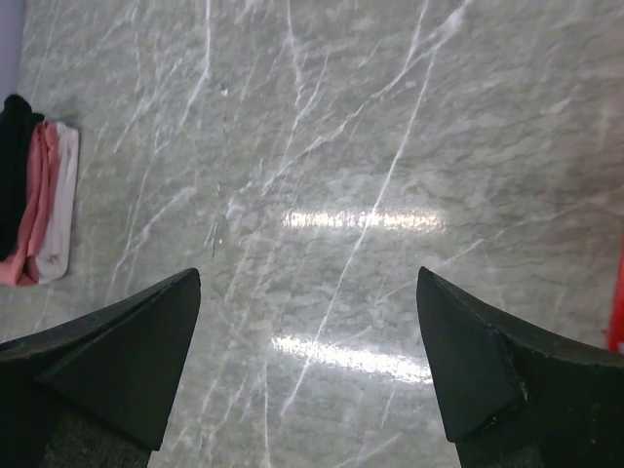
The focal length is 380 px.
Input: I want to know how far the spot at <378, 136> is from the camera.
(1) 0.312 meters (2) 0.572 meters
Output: 1
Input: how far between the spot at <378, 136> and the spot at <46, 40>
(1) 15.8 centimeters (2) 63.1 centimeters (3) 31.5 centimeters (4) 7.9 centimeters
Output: 2
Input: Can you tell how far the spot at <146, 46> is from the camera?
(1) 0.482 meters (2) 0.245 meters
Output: 1
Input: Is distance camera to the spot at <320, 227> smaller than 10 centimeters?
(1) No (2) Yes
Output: 1
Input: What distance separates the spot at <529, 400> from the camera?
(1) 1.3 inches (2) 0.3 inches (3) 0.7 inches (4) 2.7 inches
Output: 4
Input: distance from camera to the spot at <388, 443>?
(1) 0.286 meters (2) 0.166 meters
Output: 1
